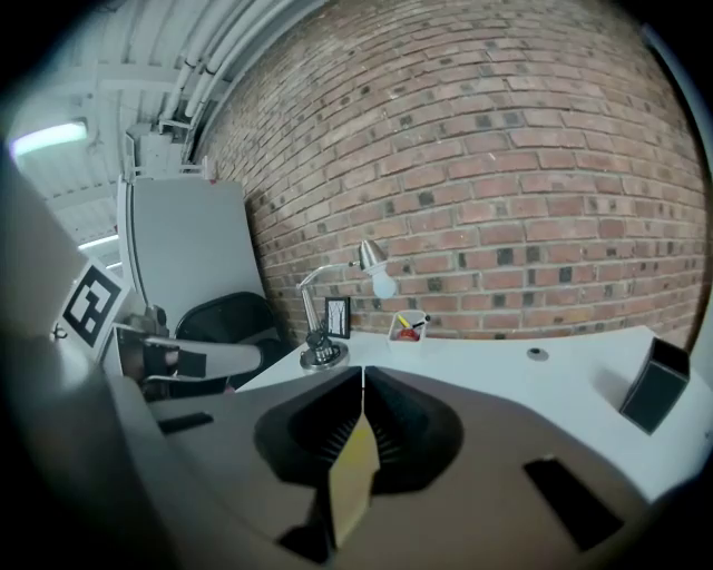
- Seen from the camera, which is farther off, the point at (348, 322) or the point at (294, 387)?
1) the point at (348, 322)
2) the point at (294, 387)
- 1)
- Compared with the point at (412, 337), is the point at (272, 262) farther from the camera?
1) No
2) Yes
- 2)
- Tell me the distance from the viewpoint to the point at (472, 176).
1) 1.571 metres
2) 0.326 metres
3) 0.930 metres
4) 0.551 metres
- 2)
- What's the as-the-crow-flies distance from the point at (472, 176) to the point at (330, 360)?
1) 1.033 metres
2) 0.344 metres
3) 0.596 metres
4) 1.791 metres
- 3)
